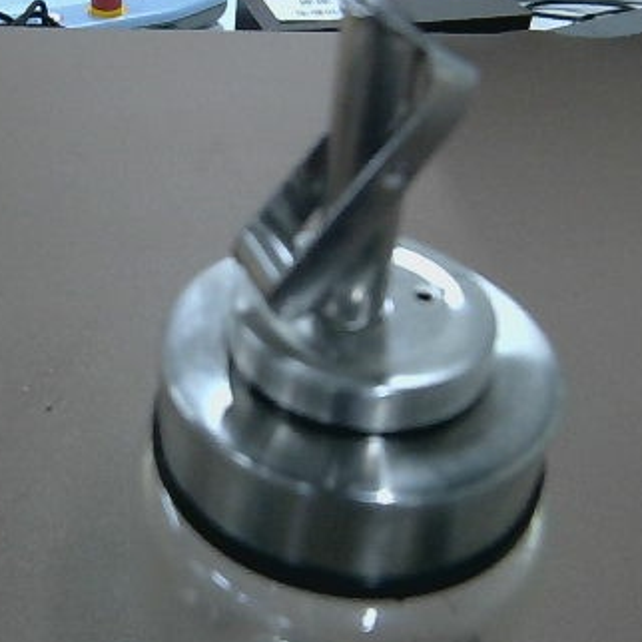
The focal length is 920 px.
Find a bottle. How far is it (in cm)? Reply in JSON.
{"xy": [355, 407], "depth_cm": 10.2}
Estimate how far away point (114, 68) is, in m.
0.554
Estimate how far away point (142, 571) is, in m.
0.280
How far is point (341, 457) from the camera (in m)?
0.101
